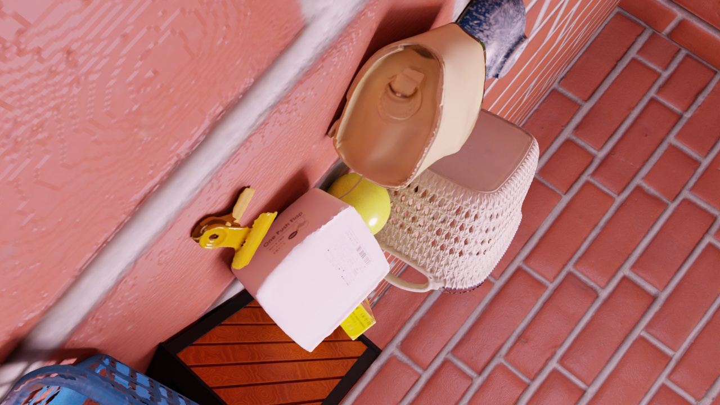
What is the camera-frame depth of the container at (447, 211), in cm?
63.4
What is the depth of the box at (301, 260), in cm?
45.2
